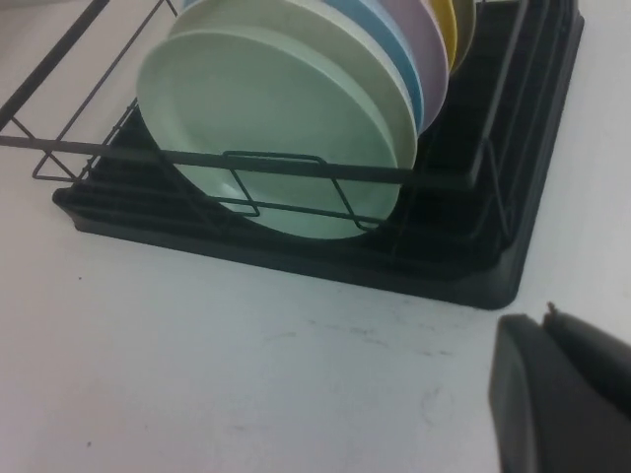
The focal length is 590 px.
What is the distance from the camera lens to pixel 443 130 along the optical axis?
468mm

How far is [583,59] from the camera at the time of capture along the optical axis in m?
0.509

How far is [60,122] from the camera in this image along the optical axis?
0.751 meters

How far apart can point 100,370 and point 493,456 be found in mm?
311

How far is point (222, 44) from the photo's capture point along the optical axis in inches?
13.95

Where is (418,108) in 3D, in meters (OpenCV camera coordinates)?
(0.071, -0.086, 0.383)

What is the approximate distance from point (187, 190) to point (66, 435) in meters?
0.210

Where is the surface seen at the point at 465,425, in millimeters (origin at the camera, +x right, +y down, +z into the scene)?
(95, 110, 360)

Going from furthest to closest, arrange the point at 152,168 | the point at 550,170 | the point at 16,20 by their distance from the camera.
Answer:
the point at 16,20 > the point at 152,168 > the point at 550,170

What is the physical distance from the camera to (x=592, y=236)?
407 millimetres

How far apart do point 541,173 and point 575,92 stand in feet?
0.325

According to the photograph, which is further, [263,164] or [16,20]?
[16,20]

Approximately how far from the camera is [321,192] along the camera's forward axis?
1.350 ft

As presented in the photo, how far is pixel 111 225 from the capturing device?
1.849 ft

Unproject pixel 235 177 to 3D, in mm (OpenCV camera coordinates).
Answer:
(-52, -47, 426)

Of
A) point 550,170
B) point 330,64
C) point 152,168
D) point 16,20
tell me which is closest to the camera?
point 330,64

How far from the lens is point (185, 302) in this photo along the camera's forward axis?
500mm

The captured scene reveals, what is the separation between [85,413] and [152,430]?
0.067 m

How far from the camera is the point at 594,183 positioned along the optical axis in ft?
1.415

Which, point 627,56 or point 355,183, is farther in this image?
point 627,56

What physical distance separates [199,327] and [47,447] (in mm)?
144

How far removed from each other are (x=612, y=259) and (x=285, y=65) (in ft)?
0.802

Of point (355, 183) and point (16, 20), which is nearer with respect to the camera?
point (355, 183)
